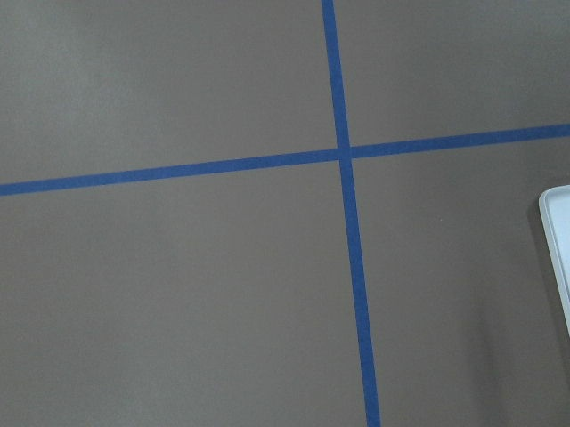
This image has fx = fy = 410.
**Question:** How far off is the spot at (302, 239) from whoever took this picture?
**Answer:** About 12.9in.

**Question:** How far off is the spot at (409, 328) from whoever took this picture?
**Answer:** About 12.3in.

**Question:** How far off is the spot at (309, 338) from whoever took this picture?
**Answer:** About 12.5in.

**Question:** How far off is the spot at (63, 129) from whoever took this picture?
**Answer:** About 13.9in.

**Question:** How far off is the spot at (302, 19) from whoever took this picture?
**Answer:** About 13.7in.

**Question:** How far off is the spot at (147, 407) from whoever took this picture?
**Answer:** About 12.7in.

